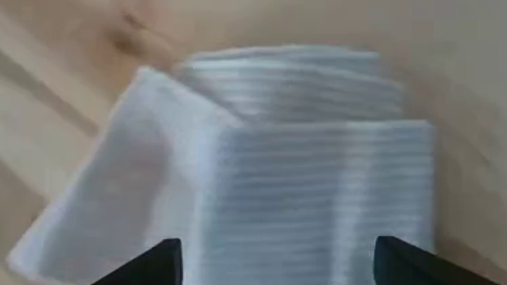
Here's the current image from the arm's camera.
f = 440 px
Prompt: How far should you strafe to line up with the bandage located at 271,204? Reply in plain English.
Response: For the bandage located at 271,204: 0.2cm left.

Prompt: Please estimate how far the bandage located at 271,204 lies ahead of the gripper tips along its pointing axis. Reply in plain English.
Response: Around 1.2cm to go.

